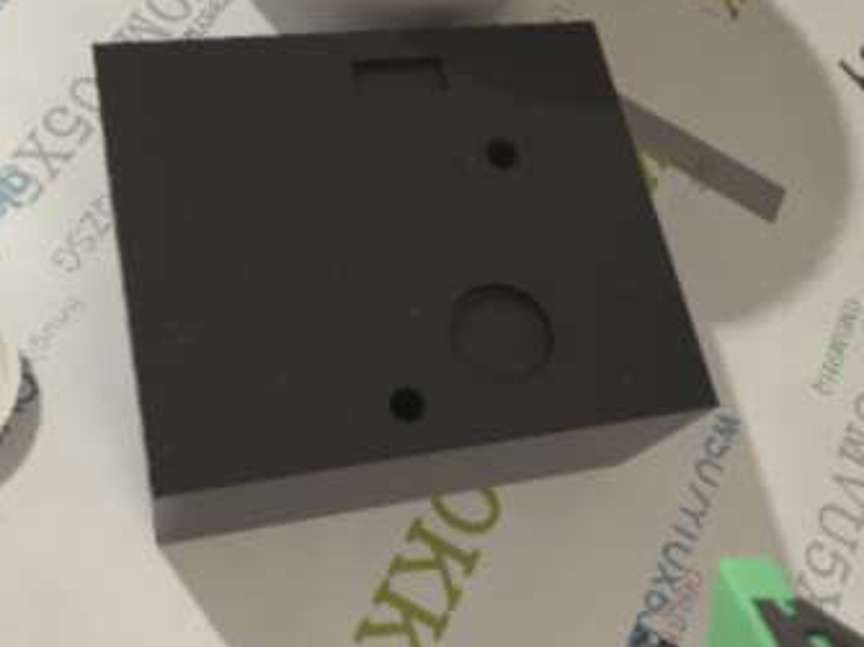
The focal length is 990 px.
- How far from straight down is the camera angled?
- roughly 26°
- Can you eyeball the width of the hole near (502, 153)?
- roughly 1 cm
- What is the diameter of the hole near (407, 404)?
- roughly 1 cm
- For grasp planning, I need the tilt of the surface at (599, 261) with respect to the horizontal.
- roughly 0°
